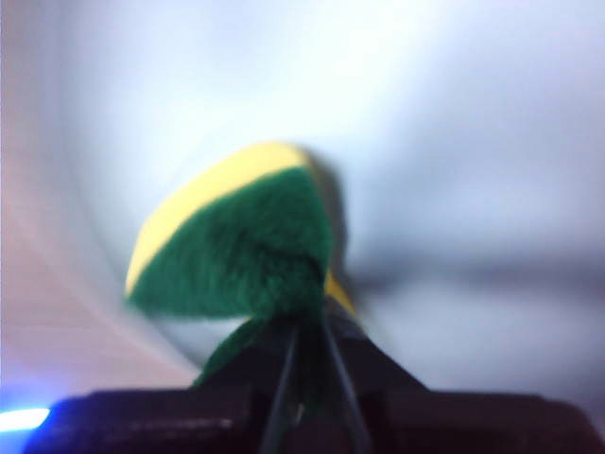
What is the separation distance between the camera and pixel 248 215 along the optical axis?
0.160 meters

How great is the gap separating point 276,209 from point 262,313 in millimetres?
44

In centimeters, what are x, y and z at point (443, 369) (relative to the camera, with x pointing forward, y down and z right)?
(19.7, 6.6, 6.1)

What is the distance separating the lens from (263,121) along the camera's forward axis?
0.592 feet

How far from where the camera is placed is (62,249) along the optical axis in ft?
0.733

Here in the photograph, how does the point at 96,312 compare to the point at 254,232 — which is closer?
the point at 254,232

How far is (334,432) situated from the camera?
0.067 m

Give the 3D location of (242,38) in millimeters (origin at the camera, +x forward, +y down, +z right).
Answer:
(168, -73, -26)

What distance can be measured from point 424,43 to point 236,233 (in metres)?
0.098

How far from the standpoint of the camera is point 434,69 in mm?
159

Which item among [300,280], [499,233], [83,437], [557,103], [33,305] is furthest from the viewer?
[33,305]

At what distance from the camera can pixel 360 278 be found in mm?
199

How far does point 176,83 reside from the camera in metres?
0.176

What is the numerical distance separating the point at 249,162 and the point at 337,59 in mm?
54

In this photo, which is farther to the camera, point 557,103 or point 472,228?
point 472,228

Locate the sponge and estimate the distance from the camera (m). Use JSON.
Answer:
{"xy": [246, 246], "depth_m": 0.153}

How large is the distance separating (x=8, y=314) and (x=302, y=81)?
0.659 ft

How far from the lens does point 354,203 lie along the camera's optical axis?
0.614 feet
